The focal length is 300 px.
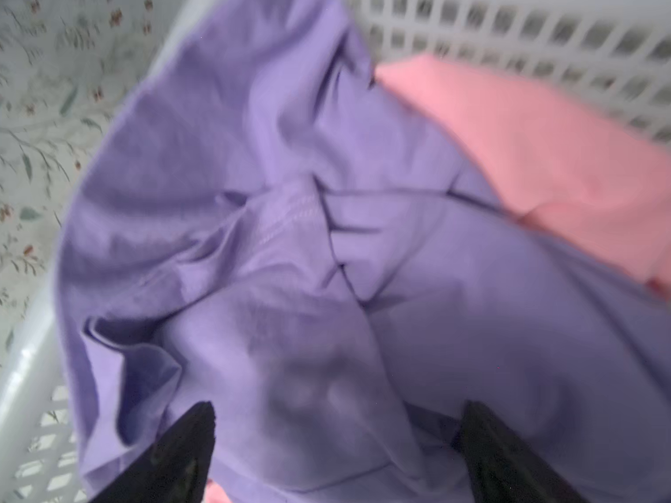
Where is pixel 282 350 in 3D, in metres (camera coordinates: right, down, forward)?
(-0.021, 0.037, 0.119)

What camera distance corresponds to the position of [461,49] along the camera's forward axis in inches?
5.17

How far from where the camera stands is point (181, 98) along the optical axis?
122 mm

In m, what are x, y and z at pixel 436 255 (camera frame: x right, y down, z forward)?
(0.042, 0.002, 0.121)

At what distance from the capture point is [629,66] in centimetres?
10.6

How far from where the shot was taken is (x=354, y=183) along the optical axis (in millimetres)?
143

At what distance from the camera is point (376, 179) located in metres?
0.139

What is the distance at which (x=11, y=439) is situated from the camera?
0.407 ft

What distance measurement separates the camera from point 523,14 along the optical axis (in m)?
0.106

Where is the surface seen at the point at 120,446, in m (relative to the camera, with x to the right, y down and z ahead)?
(-0.079, 0.068, 0.112)

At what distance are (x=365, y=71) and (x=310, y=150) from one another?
0.041m

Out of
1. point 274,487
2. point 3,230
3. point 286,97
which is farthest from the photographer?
point 3,230

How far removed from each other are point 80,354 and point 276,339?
7.7 centimetres

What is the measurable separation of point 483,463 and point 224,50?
0.163m

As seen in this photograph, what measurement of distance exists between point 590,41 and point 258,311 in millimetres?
160

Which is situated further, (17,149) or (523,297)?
(17,149)

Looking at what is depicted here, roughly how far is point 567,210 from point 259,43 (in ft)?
0.469

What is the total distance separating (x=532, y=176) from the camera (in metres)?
0.121

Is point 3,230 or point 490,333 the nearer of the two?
point 490,333

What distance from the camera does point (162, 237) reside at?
0.130 m

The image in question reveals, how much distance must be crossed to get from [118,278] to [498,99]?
16.9 centimetres

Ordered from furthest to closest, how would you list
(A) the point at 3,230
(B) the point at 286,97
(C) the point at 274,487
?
(A) the point at 3,230, (B) the point at 286,97, (C) the point at 274,487
